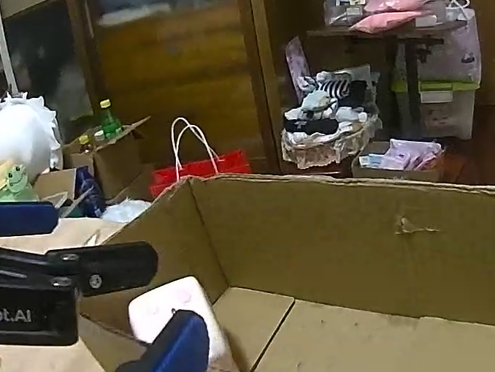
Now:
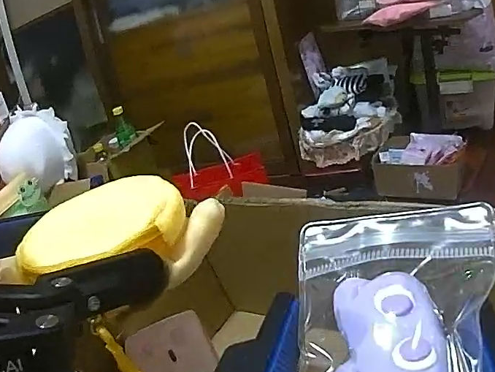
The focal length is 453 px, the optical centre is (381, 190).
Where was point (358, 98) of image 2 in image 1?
[340, 102]
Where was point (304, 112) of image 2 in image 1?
[288, 115]
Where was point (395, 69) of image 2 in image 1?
[378, 76]
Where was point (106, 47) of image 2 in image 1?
[95, 40]
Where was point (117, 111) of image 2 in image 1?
[104, 104]
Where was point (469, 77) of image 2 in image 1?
[450, 87]
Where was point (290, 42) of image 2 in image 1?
[277, 44]
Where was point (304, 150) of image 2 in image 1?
[285, 151]
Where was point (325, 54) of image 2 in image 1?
[310, 58]
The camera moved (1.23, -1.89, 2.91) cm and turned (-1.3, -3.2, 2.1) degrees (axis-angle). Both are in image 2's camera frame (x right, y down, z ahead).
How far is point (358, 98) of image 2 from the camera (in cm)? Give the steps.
In image 1: (340, 102)
Lens distortion: small
Corrected for the turn = (340, 102) rotated by (1.3, 3.2, -2.1) degrees = (362, 93)
Shift in y = 93 - 98 = -5 px, too small to triangulate
Depth ≈ 129.7 cm
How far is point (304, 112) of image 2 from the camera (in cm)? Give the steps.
In image 1: (288, 115)
Lens distortion: small
Corrected for the turn = (288, 115) rotated by (1.3, 3.2, -2.1) degrees = (311, 108)
Shift in x = 311 - 304 = 7 px, too small to triangulate
Depth ≈ 134.8 cm
